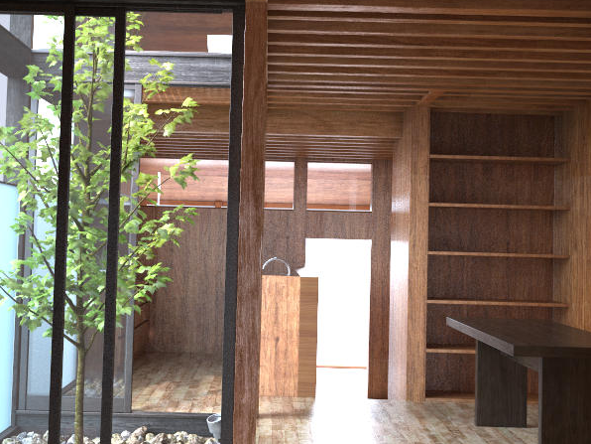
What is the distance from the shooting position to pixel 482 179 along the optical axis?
7347 millimetres

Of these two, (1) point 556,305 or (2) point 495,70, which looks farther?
(1) point 556,305

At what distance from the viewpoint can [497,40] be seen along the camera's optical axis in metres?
4.82

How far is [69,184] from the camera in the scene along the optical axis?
4.03m

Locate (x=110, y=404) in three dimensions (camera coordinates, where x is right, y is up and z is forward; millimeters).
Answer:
(-843, -831, 4000)

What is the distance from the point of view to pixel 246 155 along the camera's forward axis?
398cm

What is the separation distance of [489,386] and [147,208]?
4596mm

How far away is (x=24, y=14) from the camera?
13.1ft

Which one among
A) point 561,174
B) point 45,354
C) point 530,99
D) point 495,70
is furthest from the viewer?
point 561,174

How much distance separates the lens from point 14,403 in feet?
13.0

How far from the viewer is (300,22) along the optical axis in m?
4.51

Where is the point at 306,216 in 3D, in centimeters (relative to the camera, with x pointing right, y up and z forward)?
(12, 7, 942)

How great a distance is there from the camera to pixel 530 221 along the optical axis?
735cm

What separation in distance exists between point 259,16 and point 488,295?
4.07 metres

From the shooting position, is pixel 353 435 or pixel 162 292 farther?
pixel 162 292

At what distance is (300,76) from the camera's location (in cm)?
591

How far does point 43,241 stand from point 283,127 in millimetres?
3645

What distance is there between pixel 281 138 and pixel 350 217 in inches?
73.3

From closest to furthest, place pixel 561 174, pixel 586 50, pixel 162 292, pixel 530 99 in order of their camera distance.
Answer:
pixel 586 50
pixel 530 99
pixel 561 174
pixel 162 292

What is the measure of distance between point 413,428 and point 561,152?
2.71m

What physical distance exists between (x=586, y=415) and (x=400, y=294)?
2.77 m

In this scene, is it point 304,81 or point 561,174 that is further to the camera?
point 561,174

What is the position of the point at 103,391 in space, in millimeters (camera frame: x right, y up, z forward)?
(-876, -773, 4001)
